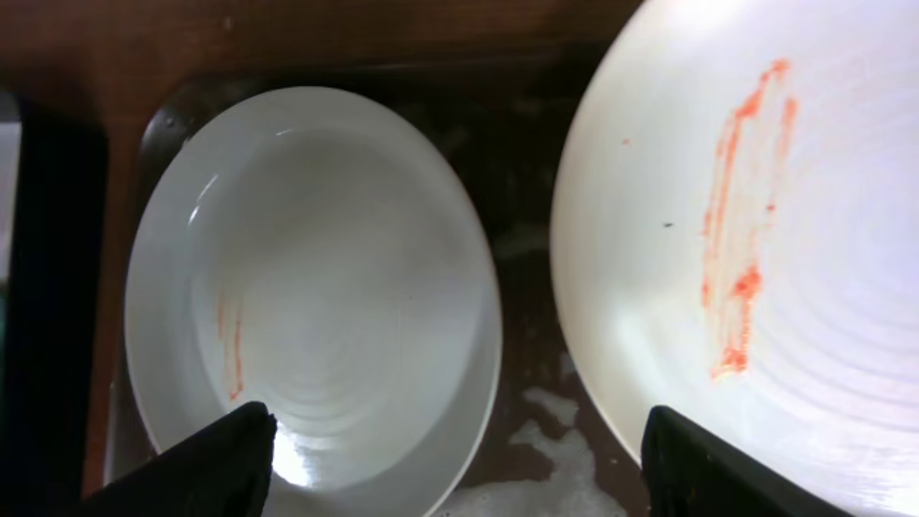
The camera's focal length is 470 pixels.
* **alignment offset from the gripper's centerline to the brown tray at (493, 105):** right by 0.5 inches; up by 2.0 inches
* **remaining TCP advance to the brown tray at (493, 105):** 4.5 inches
